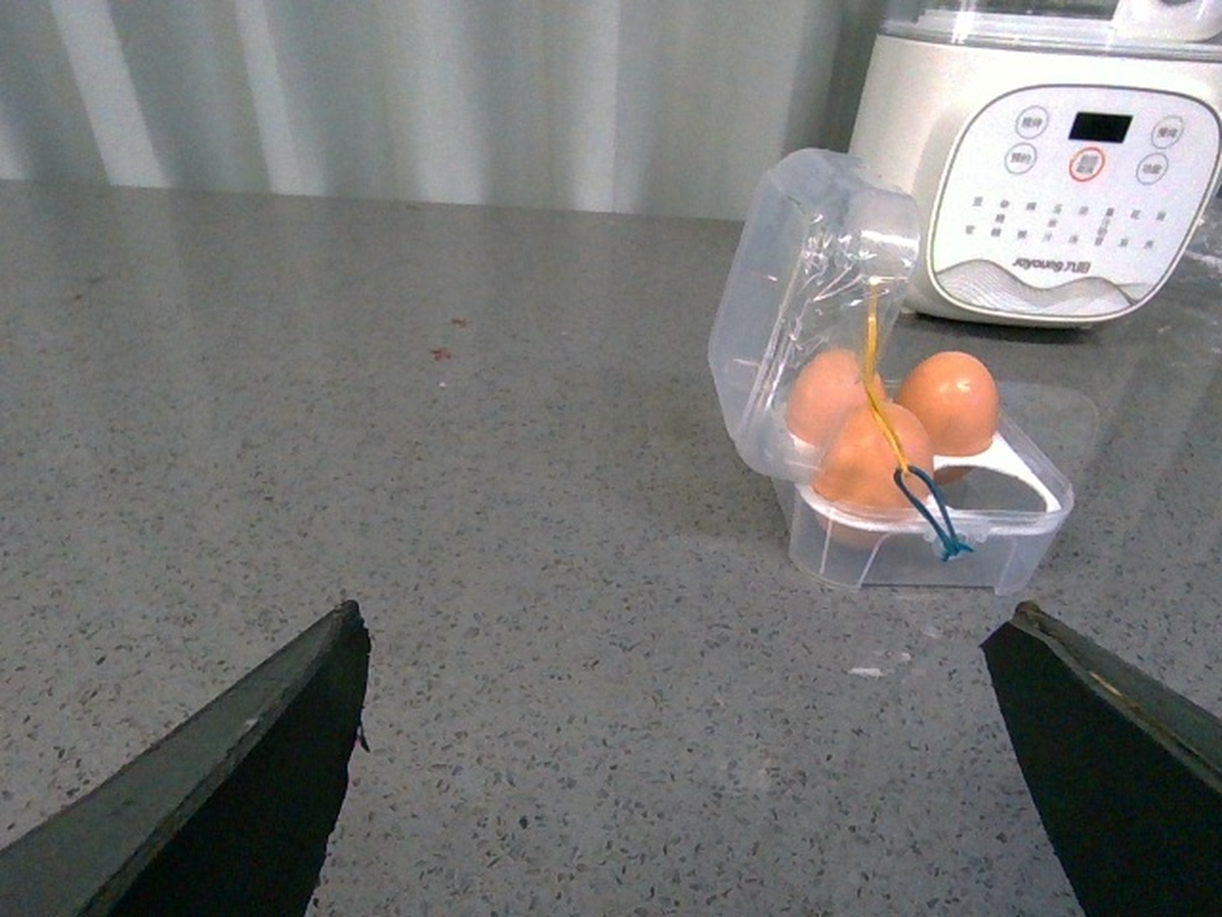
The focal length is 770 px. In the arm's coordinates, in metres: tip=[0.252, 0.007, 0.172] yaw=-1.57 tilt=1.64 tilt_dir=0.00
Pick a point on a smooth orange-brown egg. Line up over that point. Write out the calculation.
Smooth orange-brown egg: at (854, 476)
Spot straight below the gripper: below the picture
Offset right in the picture ≈ 0.077 m
Offset up in the picture ≈ 0.150 m
Picture right, in the arm's axes = (cos(yaw), sin(yaw)) = (cos(-1.57), sin(-1.57)) = (0.001, -1.000)
Picture up, in the arm's axes = (-sin(yaw), cos(yaw)) = (1.000, 0.001)
Move = offset right × picture right + offset up × picture up = 0.077 × (0.001, -1.000) + 0.150 × (1.000, 0.001) = (0.150, -0.077) m
New position = tip + move = (0.252, 0.007) + (0.150, -0.077) = (0.402, -0.070) m
Length of the move = √(0.150² + (-0.077)²) = 0.169 m
Lined up to begin with (within 0.02 m)? 0.169 ≥ 0.02, so no
